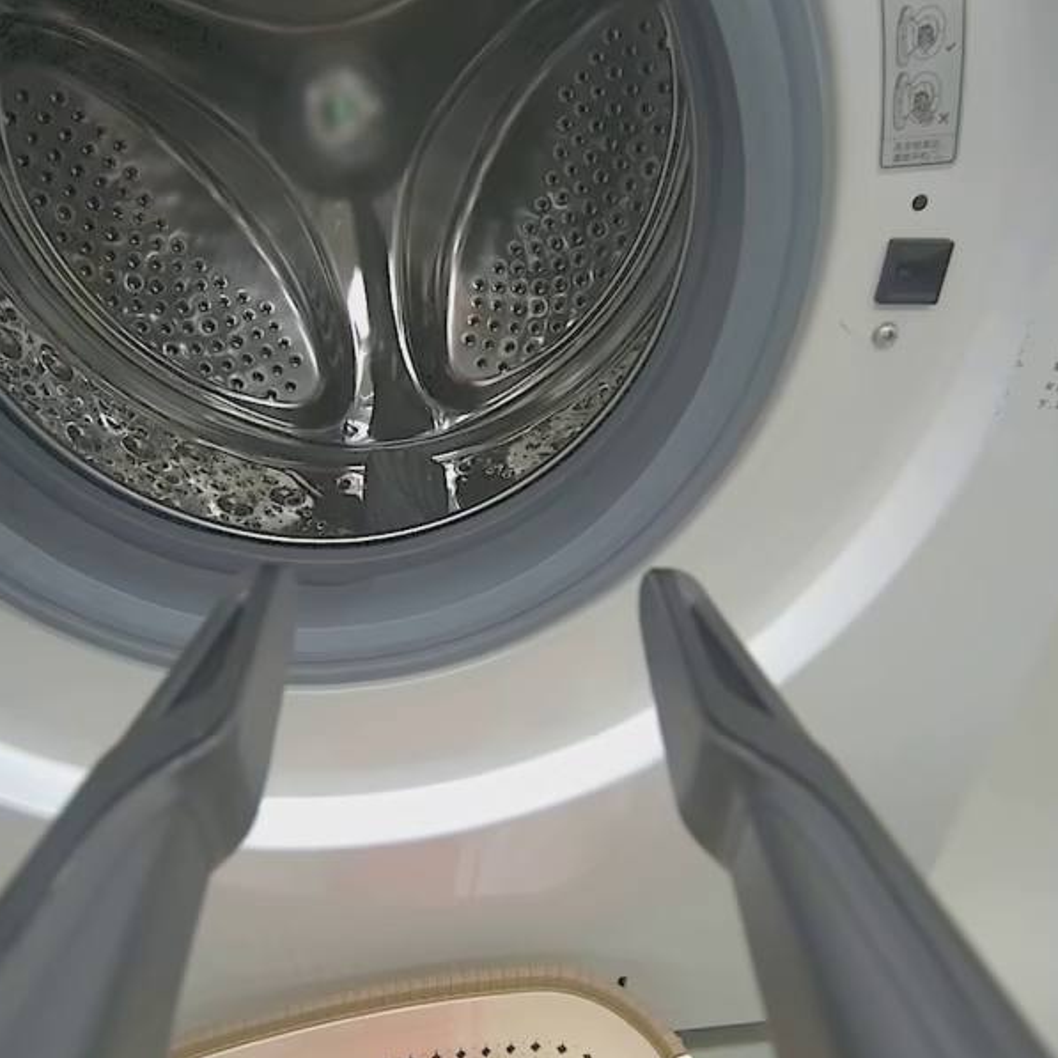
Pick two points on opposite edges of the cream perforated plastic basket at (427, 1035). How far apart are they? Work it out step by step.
True size ≈ 20.2 cm
Edge pixels: (197, 1035), (676, 1035)
Size in the image = 676 - 197 = 479 px
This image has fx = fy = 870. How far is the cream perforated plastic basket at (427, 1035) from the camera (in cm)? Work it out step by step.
Depth = focal length × true size / size in the image = 870 × 20.2 / 479 = 36.7 cm
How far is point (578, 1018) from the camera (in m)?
0.381
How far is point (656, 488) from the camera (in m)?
0.298
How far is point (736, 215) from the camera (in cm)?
25.6
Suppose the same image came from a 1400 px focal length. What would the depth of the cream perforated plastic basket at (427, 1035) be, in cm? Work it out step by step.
Depth = focal length × true size / size in the image = 1400 × 20.2 / 479 = 59.0 cm
